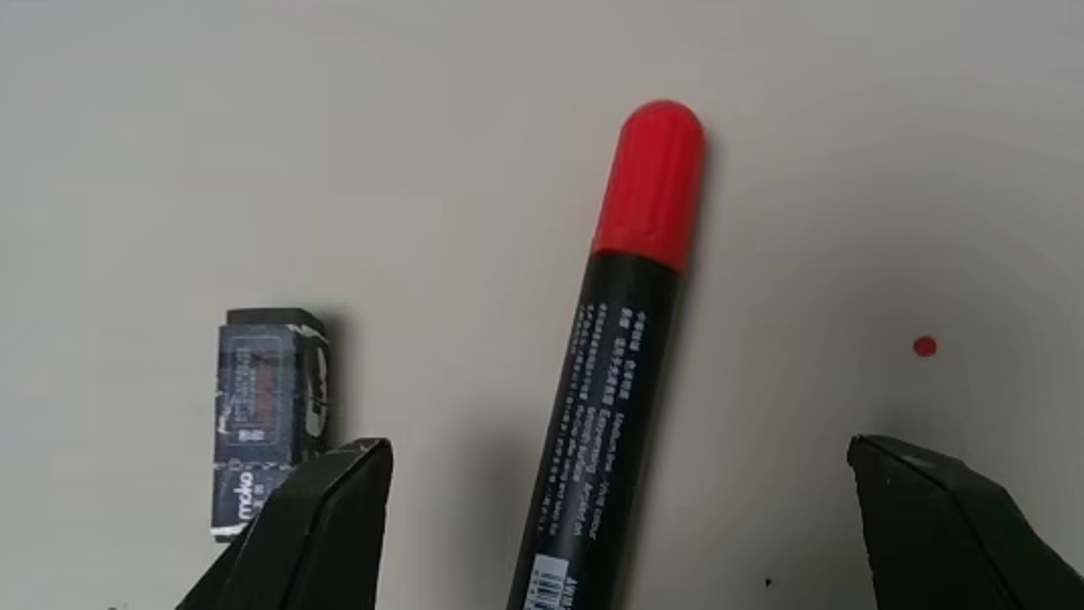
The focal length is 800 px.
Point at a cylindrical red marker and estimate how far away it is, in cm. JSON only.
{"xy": [594, 463], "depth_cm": 13.6}
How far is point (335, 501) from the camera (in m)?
0.10
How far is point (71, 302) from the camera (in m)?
0.16
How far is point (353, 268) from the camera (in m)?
0.16
